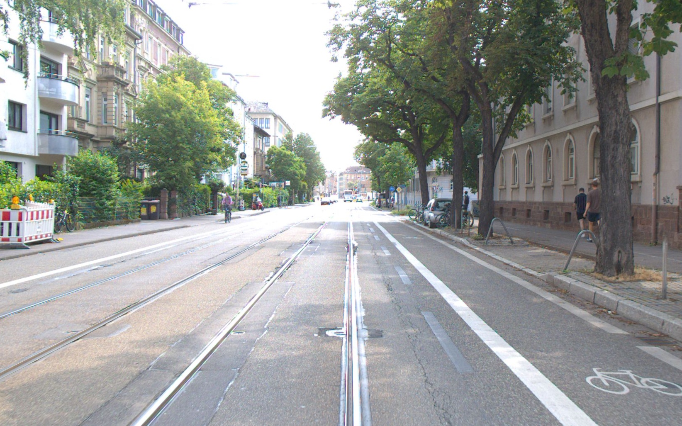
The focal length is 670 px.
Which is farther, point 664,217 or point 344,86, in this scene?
point 344,86

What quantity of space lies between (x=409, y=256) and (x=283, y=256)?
325 centimetres

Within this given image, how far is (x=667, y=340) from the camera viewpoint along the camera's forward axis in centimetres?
778

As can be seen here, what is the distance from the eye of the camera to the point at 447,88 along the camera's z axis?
96.3 ft

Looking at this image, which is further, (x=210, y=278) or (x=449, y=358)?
(x=210, y=278)

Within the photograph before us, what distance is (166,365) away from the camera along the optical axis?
6.28m

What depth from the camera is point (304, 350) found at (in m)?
6.76

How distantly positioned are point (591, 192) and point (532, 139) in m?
12.5

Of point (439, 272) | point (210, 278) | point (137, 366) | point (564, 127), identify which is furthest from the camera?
point (564, 127)

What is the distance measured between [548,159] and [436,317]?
24.0m

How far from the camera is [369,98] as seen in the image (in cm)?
3879

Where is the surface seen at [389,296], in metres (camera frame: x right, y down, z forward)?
(0.75, 1.24, 10.43)

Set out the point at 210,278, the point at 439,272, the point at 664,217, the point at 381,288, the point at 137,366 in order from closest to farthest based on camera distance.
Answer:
the point at 137,366 → the point at 381,288 → the point at 210,278 → the point at 439,272 → the point at 664,217

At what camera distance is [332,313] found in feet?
29.1

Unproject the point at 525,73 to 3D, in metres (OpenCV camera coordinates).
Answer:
(6.36, -4.58, 22.72)

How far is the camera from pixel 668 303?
916cm

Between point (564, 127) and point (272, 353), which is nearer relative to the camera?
point (272, 353)

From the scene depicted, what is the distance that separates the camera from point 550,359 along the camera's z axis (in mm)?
6599

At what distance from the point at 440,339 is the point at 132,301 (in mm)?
4916

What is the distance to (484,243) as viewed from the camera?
71.9 ft

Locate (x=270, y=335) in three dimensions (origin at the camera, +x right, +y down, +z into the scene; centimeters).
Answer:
(-78, 130, 755)

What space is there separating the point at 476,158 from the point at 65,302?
163 ft

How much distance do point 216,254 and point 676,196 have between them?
1263 cm
